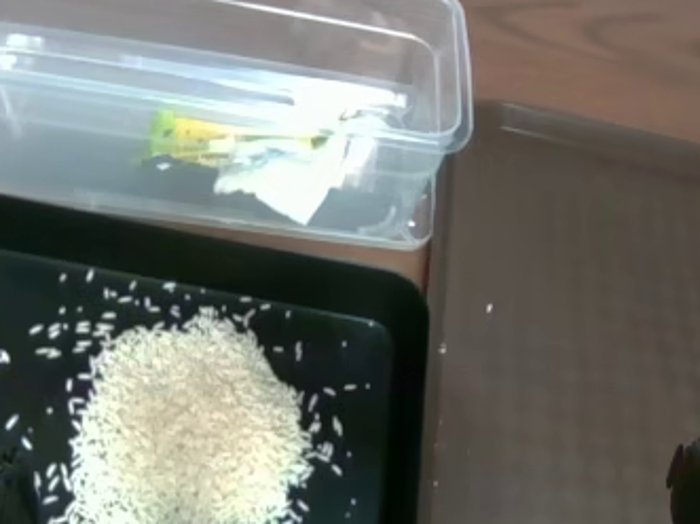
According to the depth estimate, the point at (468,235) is 43.5 centimeters from the camera.
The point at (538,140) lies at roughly 49.2 centimeters from the camera.
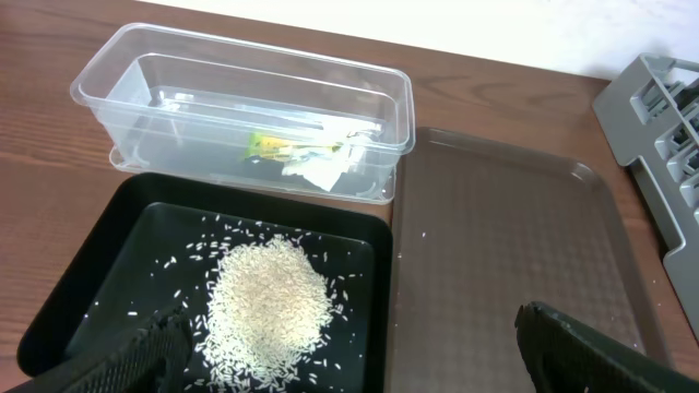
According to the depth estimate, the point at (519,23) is 59.5 centimeters from the camera.
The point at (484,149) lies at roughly 50.1 centimeters from the camera.
